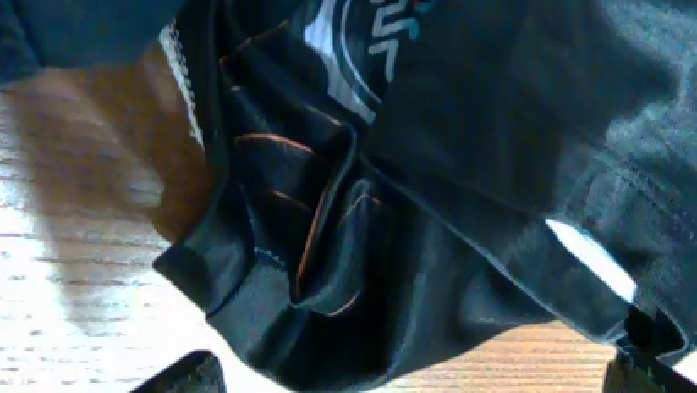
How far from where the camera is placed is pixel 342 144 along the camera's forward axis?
0.11m

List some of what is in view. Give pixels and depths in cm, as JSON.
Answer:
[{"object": "bunched sleeve", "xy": [295, 276], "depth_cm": 11.0}]

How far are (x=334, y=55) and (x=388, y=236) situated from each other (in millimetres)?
39

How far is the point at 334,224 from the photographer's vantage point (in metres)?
0.11

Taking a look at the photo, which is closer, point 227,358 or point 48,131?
point 48,131

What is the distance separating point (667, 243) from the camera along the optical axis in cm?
11.8

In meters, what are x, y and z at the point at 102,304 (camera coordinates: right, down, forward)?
(-0.051, 0.022, 0.121)

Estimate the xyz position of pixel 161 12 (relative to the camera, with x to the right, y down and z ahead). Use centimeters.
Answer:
(-2.6, -2.6, 8.1)

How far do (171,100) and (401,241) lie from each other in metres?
0.05

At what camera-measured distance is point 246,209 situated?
0.11 metres

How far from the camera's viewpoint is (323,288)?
11.0cm

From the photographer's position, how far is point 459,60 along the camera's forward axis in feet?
0.33

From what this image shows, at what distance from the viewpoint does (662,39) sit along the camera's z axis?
107mm

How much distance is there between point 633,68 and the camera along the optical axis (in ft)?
0.35

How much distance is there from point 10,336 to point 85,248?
2.3 cm

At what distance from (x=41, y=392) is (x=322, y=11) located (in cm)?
9.9

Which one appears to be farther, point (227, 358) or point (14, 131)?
point (227, 358)
